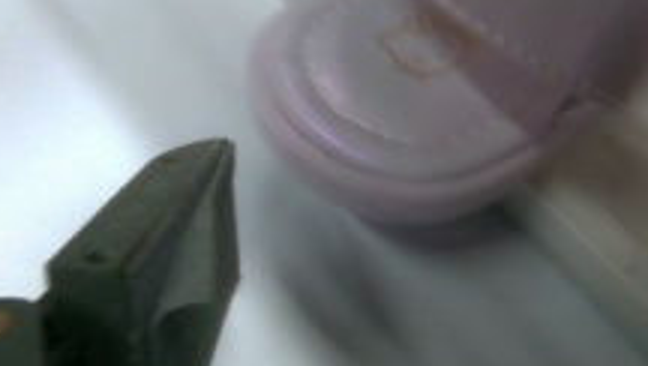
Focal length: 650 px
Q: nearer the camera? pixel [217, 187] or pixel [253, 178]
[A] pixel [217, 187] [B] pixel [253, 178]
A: [A] pixel [217, 187]
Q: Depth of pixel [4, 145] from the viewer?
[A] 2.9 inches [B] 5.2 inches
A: [B] 5.2 inches
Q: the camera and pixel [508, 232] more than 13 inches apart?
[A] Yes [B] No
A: [B] No
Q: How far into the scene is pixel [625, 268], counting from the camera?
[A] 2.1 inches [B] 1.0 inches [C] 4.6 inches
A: [C] 4.6 inches
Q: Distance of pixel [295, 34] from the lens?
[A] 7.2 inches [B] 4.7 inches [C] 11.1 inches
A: [B] 4.7 inches
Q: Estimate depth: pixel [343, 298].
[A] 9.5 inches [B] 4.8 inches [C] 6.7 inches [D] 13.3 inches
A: [B] 4.8 inches
